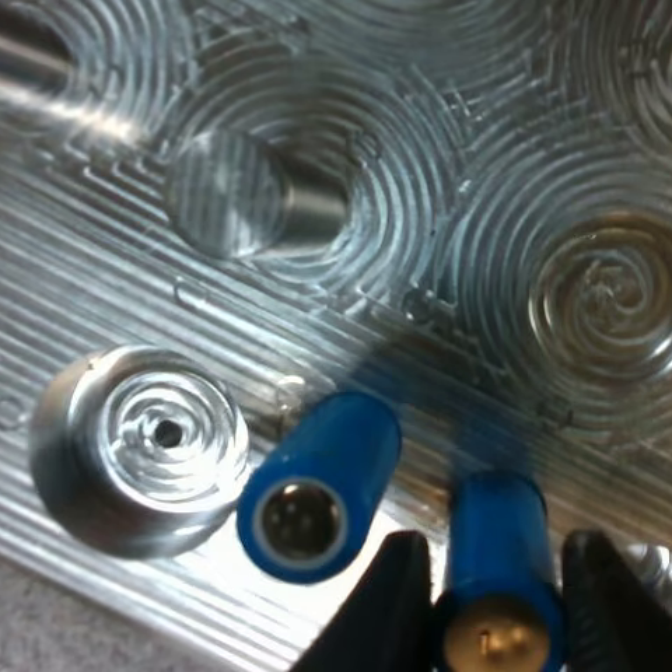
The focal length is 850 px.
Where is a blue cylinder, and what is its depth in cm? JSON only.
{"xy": [307, 504], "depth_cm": 11.4}
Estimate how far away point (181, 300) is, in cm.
15.5
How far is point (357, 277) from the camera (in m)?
0.154
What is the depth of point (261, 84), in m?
0.149
